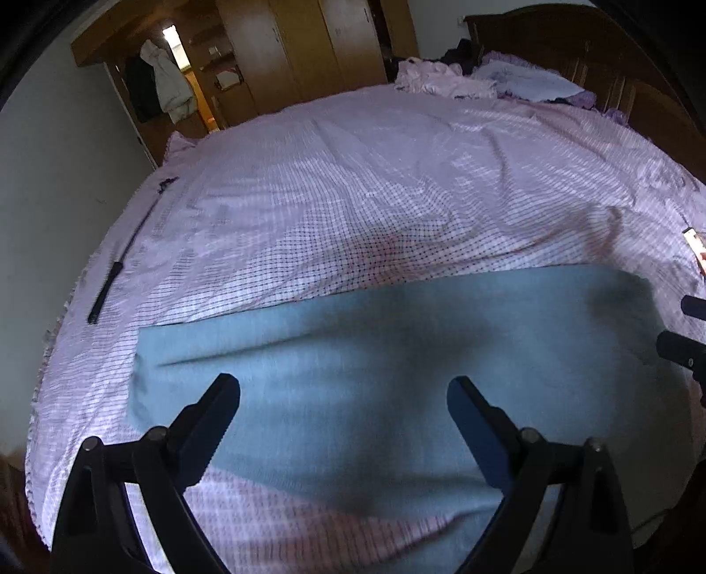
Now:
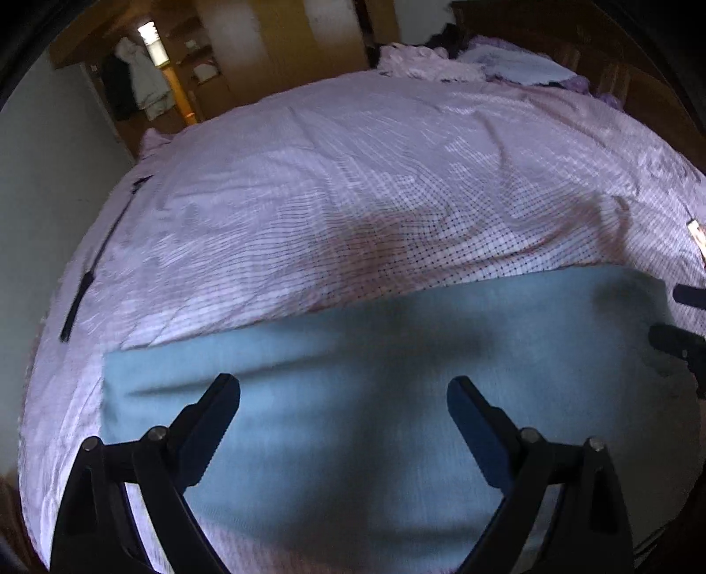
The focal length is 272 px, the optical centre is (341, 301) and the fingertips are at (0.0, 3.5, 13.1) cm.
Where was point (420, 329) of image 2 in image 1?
[422, 312]
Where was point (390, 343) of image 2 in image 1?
[397, 323]
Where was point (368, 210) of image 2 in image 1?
[382, 216]
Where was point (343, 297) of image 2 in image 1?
[360, 284]
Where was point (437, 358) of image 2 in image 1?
[437, 338]
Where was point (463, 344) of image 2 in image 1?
[460, 328]
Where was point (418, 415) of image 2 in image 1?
[419, 382]
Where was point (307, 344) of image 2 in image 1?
[328, 320]
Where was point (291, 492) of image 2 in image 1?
[307, 443]
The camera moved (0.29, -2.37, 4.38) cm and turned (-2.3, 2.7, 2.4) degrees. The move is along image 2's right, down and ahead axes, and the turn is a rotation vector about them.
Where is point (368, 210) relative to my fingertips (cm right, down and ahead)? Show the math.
Match in image 1: (382, 216)
Lens distortion: small
With the camera's turn undone = (382, 216) rotated by (2.3, -2.7, -2.4) degrees = (366, 203)
Parallax in y = 203 - 210 = -7 px, too small to triangulate
Depth by eye: about 27.5 cm
Right of the camera: about 2.8 cm
Down from the camera: about -9.6 cm
From the fingertips = (right, down, depth) - fingertips = (2.8, -9.6, 27.5) - (0.0, 3.5, 13.1) = (2.8, -13.1, 14.4) cm
Would closing now pinch that exact spot? no
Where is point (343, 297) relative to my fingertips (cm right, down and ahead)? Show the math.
Match in image 1: (360, 284)
Lens distortion: small
With the camera's turn undone = (360, 284) rotated by (2.3, -2.7, -2.4) degrees = (346, 273)
Parallax in y = 273 - 297 = -24 px
Pixels from centre = 273 - 301 = -28 px
Depth = (focal length * move down - pixels from centre * move ahead) / parallax = (272 * (-2.37) - (-28) * 4.38) / (-24) = (-644.64 - (-122.64)) / (-24) = -522 / (-24) = 21.8 cm
Right of the camera = (x - centre x) * depth / focal length = (343 - 341) * 21.8 / 272 = 0.2 cm
Down from the camera = (y - centre y) * depth / focal length = (297 - 301) * 21.8 / 272 = -0.3 cm
From the fingertips = (right, down, depth) - fingertips = (0.2, -0.3, 21.8) - (0.0, 3.5, 13.1) = (0.2, -3.8, 8.7) cm
Would closing now pinch that exact spot? no
